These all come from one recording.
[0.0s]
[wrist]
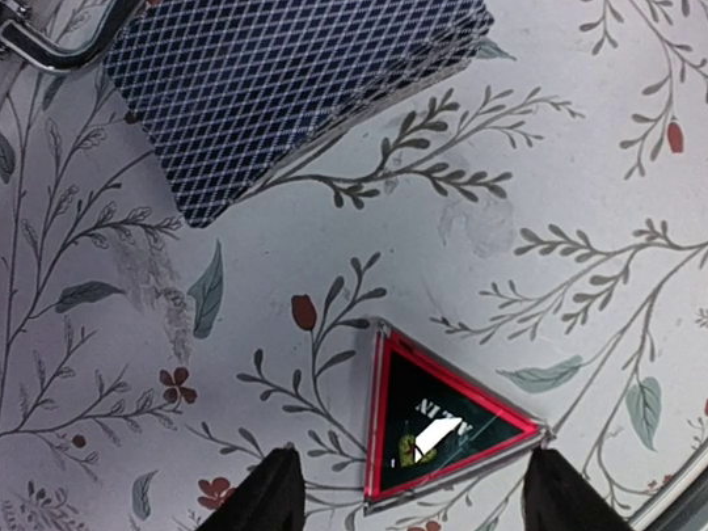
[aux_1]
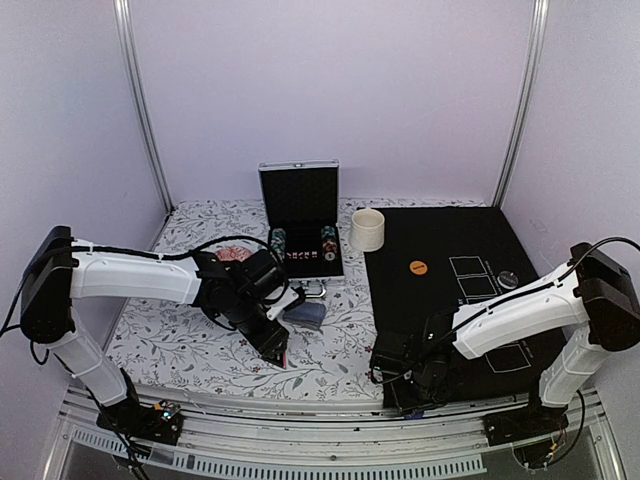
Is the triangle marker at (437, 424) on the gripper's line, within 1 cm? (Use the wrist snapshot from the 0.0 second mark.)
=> No
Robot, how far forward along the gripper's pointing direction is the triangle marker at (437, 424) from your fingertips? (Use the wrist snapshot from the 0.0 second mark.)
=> Around 3.2 cm
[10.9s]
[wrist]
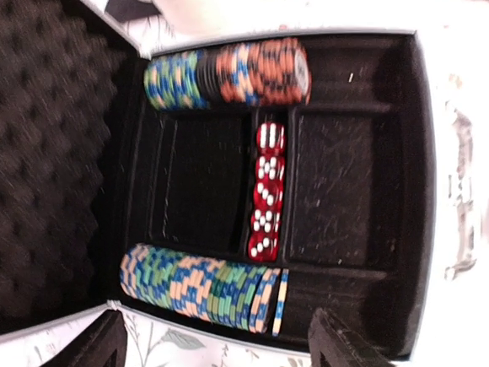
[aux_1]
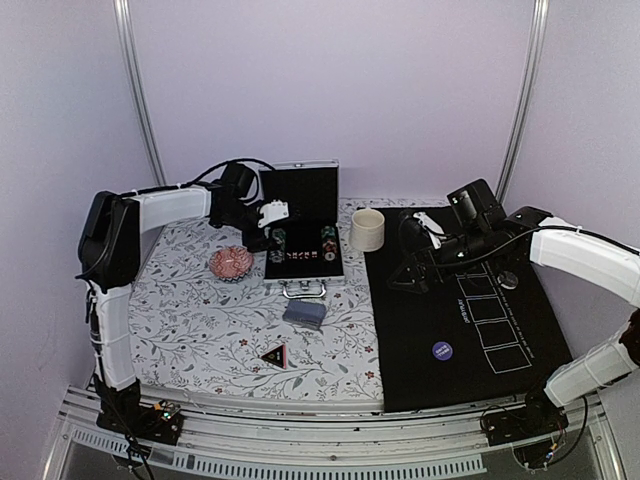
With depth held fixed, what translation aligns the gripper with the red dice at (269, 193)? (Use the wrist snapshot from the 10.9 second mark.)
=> 3.1 cm to the right and 0.6 cm up
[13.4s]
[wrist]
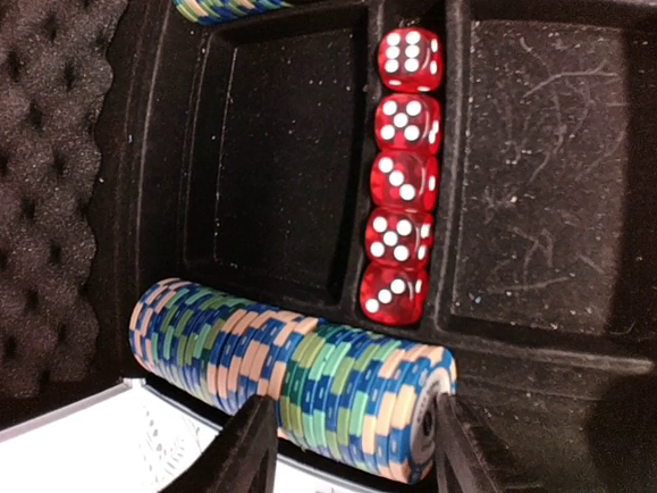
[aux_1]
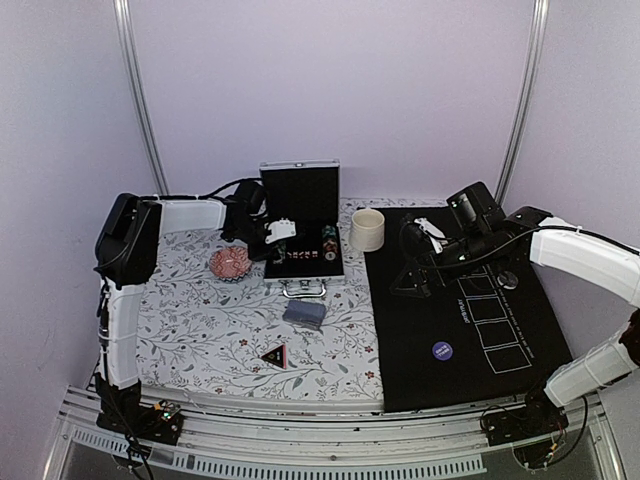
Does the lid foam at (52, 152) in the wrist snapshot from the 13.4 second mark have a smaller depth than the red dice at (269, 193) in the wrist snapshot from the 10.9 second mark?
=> Yes
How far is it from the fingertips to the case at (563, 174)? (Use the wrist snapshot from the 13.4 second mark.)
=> Around 8.6 cm
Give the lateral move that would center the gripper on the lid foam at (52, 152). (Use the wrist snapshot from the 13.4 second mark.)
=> 10.9 cm to the left
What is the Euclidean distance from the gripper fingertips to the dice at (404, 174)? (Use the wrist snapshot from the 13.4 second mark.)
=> Around 6.5 cm
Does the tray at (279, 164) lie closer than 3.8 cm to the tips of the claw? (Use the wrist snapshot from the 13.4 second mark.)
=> No
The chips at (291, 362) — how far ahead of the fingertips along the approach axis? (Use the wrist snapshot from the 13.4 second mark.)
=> Around 0.8 cm
